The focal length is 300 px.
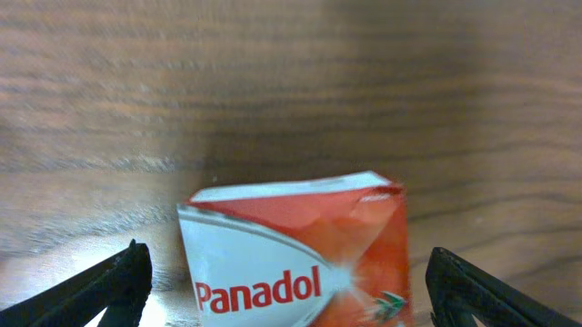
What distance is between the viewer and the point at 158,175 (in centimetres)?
11.5

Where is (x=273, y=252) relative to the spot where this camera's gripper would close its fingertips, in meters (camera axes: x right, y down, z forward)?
(-0.004, -0.010, -0.014)

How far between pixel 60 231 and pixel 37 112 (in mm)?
46

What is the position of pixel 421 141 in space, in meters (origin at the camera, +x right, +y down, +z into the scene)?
(0.058, -0.009, 0.128)

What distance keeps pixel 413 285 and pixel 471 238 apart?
34 mm

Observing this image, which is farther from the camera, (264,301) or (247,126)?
(247,126)

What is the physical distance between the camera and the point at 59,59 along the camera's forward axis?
0.363ft

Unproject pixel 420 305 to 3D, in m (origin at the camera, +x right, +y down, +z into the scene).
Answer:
(0.057, 0.062, 0.127)

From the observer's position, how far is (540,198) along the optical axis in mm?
135

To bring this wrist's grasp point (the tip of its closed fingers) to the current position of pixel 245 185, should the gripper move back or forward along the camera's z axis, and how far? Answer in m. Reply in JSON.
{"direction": "forward", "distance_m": 0.025}

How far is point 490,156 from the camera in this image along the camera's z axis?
0.434ft

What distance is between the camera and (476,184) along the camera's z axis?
131 mm

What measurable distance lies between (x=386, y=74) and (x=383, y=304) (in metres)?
0.090

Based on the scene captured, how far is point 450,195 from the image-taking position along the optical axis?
0.425ft

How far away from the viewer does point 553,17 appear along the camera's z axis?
137 millimetres

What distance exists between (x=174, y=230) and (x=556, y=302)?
0.569ft

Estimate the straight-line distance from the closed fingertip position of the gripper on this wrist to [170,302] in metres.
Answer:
0.054

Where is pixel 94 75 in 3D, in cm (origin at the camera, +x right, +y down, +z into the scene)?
(-7.4, -3.3, 11.2)

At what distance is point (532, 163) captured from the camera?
135 millimetres

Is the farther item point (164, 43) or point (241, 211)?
point (164, 43)

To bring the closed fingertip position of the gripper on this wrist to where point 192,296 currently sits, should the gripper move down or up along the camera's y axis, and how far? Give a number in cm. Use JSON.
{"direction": "down", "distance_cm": 1.8}

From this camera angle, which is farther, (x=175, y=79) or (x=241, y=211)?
(x=175, y=79)

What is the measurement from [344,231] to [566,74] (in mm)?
140

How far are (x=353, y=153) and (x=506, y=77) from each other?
0.081m

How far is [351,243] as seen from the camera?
0.084 m
